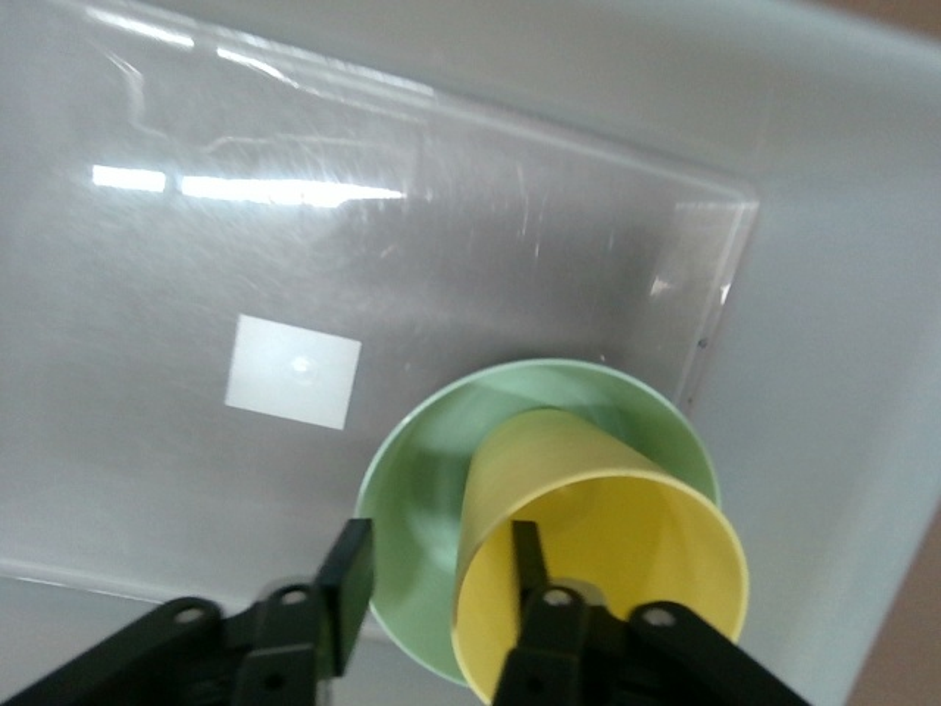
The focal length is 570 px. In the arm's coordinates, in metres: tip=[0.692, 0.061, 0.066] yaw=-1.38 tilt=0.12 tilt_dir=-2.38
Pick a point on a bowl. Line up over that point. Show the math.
Bowl: pixel (419, 478)
Going straight down, the gripper lands at: (439, 574)
Offset right in the picture ≈ -0.008 m
Offset up in the picture ≈ 0.009 m
Picture right, in the arm's axes = (cos(yaw), sin(yaw)) = (cos(-1.38), sin(-1.38)) = (0.190, -0.982)
Picture up, in the arm's axes = (-sin(yaw), cos(yaw)) = (0.982, 0.190)
Move = offset right × picture right + offset up × picture up = -0.008 × (0.190, -0.982) + 0.009 × (0.982, 0.190) = (0.007, 0.010) m
Goal = tip + move = (0.692, 0.061) + (0.007, 0.010) = (0.699, 0.071) m
Distance to move = √(0.007² + 0.010²) = 0.012 m
Lined up before moving (within 0.02 m)? 0.012 < 0.02, so yes
